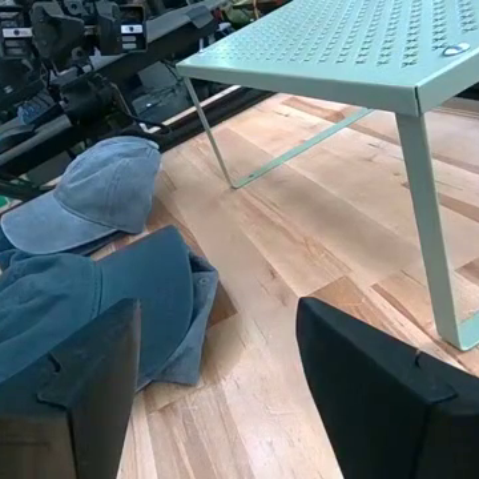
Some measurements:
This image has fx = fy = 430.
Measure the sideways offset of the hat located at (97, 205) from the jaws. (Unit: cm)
I'd say 11 cm left.

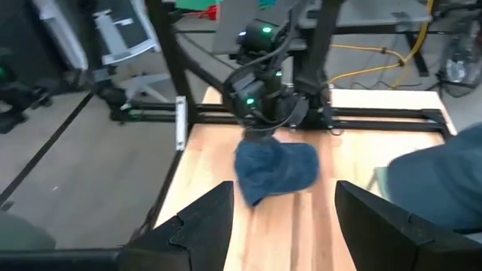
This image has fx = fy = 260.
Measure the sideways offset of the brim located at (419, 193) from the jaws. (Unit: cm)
I'd say 24 cm right.

